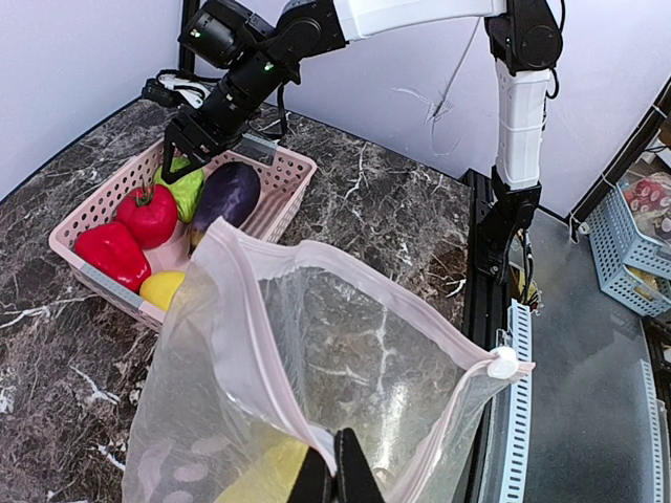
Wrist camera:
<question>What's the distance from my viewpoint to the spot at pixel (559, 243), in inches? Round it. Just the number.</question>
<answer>26</answer>
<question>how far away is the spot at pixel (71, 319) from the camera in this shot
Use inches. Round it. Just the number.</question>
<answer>13</answer>
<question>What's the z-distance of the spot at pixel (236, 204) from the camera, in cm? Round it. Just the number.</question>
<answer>43</answer>
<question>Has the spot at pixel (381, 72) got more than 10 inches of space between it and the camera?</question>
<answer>yes</answer>
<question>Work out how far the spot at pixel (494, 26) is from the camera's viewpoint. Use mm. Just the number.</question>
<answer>321</answer>
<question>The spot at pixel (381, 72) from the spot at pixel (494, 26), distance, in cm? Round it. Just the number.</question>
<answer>38</answer>
